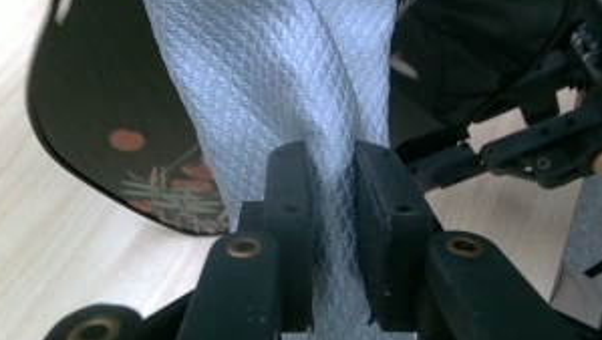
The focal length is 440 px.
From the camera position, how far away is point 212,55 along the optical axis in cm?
9.6

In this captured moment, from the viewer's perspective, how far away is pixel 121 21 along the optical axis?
0.422 feet

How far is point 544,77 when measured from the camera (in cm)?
21.1

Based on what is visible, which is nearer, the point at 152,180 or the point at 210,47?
the point at 210,47

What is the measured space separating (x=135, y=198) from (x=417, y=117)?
15.1cm

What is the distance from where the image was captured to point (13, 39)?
32.9 cm

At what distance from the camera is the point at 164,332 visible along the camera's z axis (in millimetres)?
65

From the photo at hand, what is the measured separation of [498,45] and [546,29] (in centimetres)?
1.5

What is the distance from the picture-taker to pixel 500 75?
171mm

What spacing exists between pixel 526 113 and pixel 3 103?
34.6 cm

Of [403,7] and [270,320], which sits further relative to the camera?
[403,7]

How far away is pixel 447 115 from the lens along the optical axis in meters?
0.20

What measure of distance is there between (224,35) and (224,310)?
0.06 metres

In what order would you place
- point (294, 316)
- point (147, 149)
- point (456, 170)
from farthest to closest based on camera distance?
1. point (456, 170)
2. point (147, 149)
3. point (294, 316)

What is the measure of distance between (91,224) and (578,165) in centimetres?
28.4

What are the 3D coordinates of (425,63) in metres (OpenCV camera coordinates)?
(0.046, -0.039, 0.160)

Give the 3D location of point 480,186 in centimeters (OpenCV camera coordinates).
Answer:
(13.3, 1.2, 32.8)

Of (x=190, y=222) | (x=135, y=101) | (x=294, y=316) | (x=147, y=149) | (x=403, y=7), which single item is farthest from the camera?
(x=190, y=222)

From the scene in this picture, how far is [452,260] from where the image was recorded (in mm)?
67

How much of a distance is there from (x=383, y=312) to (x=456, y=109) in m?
0.14

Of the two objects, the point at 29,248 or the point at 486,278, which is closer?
the point at 486,278

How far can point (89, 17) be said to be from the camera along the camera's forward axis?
0.13 m

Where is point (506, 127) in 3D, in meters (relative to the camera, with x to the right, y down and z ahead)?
(0.161, -0.034, 0.346)
